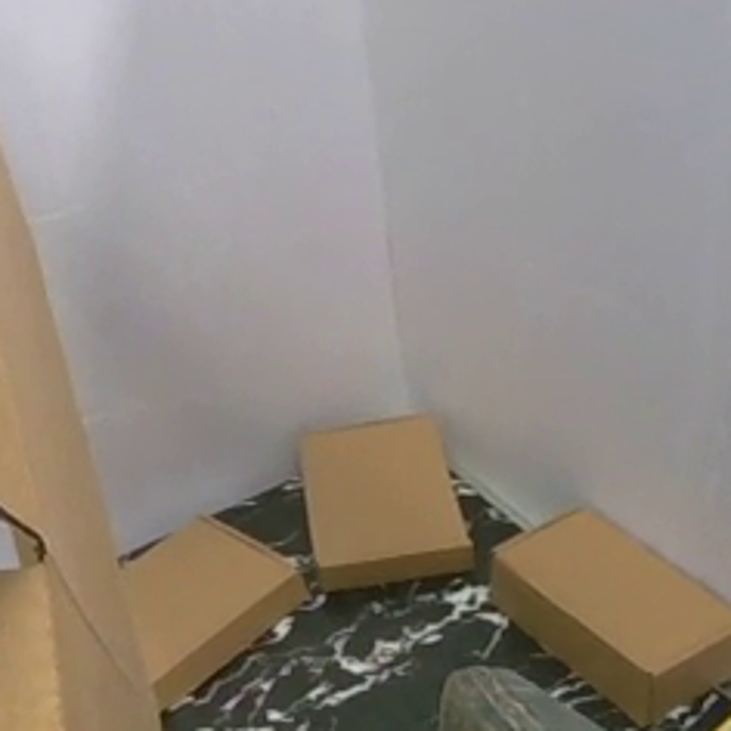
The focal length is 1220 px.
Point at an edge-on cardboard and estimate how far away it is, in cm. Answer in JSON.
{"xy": [209, 590], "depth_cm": 103.6}
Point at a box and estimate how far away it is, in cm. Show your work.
Pixel: (624, 614)
Opposite edges: (523, 534), (711, 686)
Apparent size = sqrt((711 - 523)**2 + (686 - 534)**2) = 242 px
Actual size ~ 18.7 cm
Distance = focal length * actual size / apparent size = 1220 * 18.7 / 242 = 94.3 cm
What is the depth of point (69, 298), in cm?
102.9
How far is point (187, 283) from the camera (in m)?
1.07
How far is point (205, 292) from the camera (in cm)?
108.1
